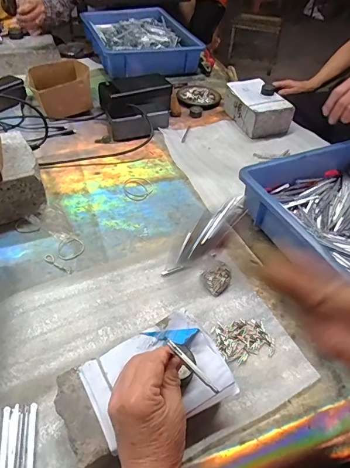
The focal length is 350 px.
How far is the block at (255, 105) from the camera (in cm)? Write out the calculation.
Opposite edges: (224, 108), (294, 108)
True size ≈ 16.9 cm
Size in pixels = 294 − 224 = 70 px
Depth = focal length × true size ÷ size in pixels = 350 × 16.9 ÷ 70 = 84.5 cm
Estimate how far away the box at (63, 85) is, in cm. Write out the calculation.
Opposite edges: (29, 88), (91, 88)
True size ≈ 14.6 cm
Size in pixels = 91 − 29 = 62 px
Depth = focal length × true size ÷ size in pixels = 350 × 14.6 ÷ 62 = 82.4 cm
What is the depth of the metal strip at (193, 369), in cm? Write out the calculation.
Opposite edges: (168, 340), (218, 392)
True size ≈ 6.3 cm
Size in pixels = √((218 − 168)² + (392 − 340)²) = 72 px
Depth = focal length × true size ÷ size in pixels = 350 × 6.3 ÷ 72 = 30.6 cm
